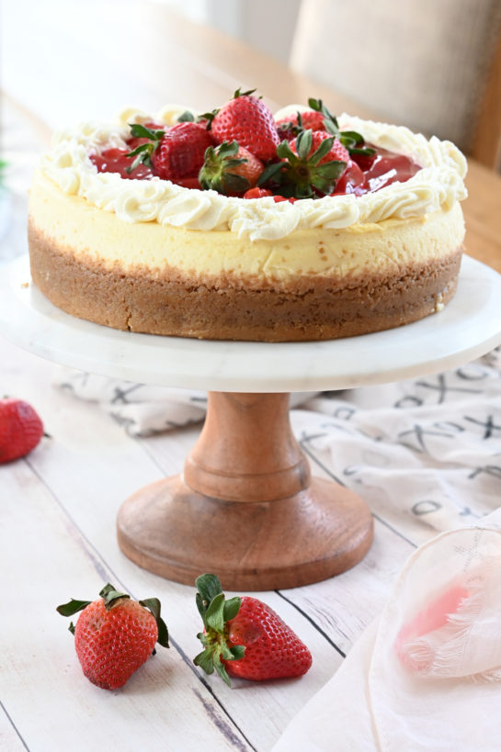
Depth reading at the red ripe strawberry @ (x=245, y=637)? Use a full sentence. The red ripe strawberry @ (x=245, y=637) is at a depth of 85.3 cm.
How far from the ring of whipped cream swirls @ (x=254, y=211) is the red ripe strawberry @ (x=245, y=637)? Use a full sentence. A string stretched from the red ripe strawberry @ (x=245, y=637) to the ring of whipped cream swirls @ (x=254, y=211) would measure 21.3 cm.
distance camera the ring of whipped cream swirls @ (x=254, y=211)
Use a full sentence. The estimated depth of the ring of whipped cream swirls @ (x=254, y=211) from the camera is 86.9 cm.
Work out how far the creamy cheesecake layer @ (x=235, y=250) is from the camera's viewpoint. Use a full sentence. The depth at the creamy cheesecake layer @ (x=235, y=250) is 86.7 cm.
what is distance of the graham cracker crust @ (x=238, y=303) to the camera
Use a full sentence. Measured from the camera, the graham cracker crust @ (x=238, y=303) is 87.5 cm away.
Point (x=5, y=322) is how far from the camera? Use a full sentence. In this image, the depth of point (x=5, y=322) is roughly 91.6 cm.
